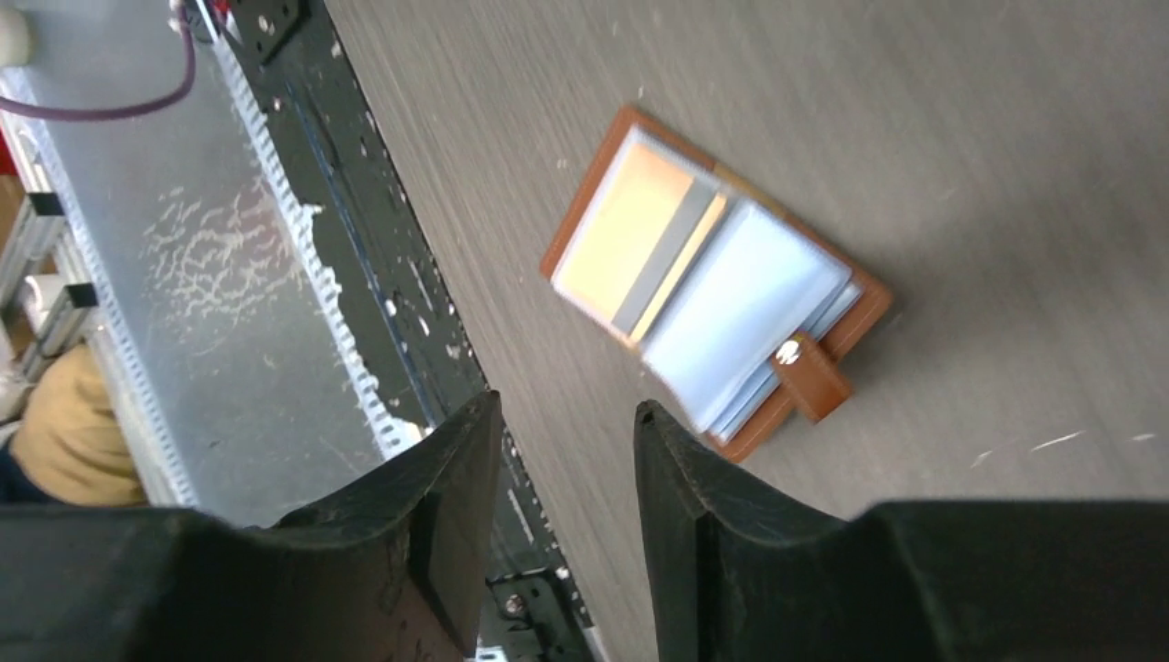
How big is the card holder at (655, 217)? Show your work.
True size ≈ 16.6 cm
Opposite edges: (576, 194), (843, 400)
Apparent size = sqrt((843 - 576)^2 + (400 - 194)^2) = 337 px
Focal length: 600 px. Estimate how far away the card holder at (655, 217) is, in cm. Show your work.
Depth = focal length * true size / apparent size = 600 * 16.6 / 337 = 29.6 cm
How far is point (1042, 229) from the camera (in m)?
0.221
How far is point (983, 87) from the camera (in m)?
0.223
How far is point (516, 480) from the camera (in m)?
0.389
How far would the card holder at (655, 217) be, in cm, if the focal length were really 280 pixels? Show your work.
Depth = focal length * true size / apparent size = 280 * 16.6 / 337 = 13.8 cm
